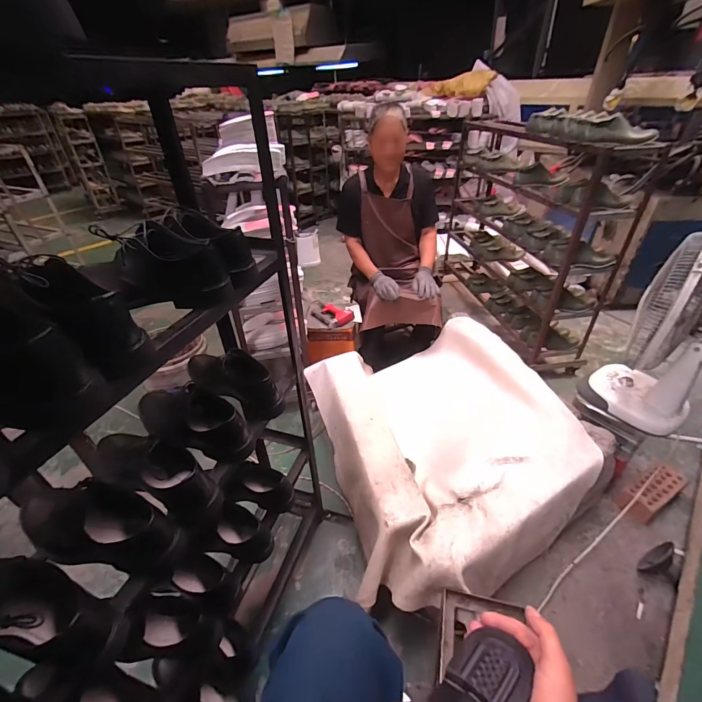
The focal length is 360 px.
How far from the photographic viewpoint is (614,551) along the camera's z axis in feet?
3.908

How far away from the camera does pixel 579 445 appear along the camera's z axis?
1.107 meters

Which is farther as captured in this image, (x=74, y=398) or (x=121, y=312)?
(x=121, y=312)

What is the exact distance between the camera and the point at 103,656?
0.429 m

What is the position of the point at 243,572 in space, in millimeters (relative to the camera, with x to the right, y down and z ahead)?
(-237, 486, 788)

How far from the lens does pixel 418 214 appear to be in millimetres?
1736

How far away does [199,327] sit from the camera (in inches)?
20.91

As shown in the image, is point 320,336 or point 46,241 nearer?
point 320,336

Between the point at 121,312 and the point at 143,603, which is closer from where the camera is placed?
the point at 121,312

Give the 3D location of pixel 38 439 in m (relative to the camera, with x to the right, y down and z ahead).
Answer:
(-0.304, 0.086, 0.349)

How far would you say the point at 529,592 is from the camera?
109.3 cm

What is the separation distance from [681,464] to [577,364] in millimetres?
585

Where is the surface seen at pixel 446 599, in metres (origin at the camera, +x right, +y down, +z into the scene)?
(0.232, 0.600, 0.867)

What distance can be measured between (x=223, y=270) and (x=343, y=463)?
3.039 feet

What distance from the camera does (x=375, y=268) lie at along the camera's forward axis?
1730mm

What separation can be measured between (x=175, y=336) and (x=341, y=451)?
3.052 feet

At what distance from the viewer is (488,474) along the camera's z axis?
1.039 metres

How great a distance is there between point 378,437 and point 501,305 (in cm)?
122.8

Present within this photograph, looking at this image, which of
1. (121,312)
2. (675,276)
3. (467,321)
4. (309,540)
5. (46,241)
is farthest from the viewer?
(46,241)

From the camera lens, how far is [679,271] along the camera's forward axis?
0.897 metres

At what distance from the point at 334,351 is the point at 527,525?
1.057 meters

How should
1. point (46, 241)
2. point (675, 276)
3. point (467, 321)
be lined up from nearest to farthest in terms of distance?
point (675, 276) → point (467, 321) → point (46, 241)

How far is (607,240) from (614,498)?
5.695 feet
